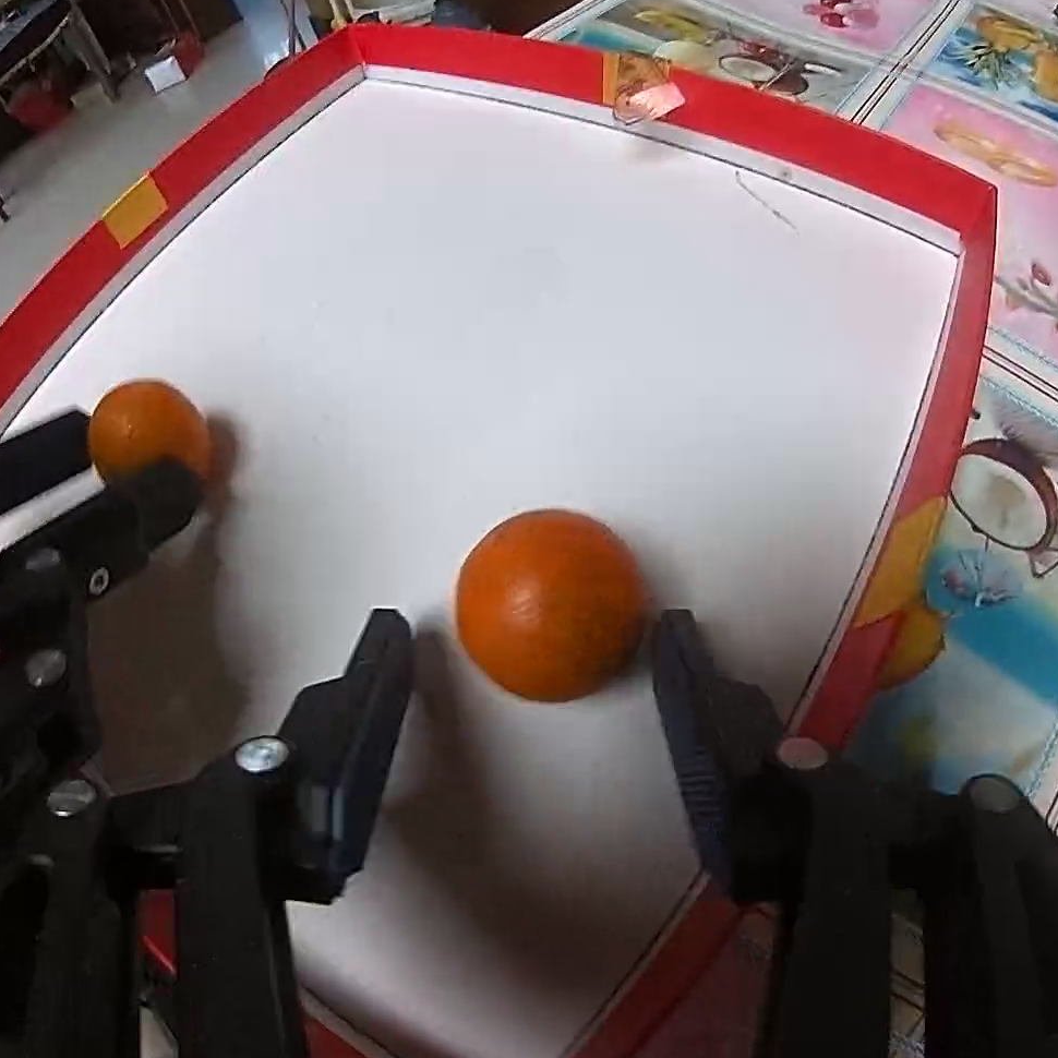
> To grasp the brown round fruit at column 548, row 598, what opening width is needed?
A grasp on the brown round fruit at column 548, row 598 requires a jaw opening of about 3.2cm.
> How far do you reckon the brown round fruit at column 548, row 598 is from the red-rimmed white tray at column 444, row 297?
The distance from the brown round fruit at column 548, row 598 to the red-rimmed white tray at column 444, row 297 is 10.6cm.
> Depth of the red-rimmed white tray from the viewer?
In this image, the depth of the red-rimmed white tray is roughly 18.3cm.
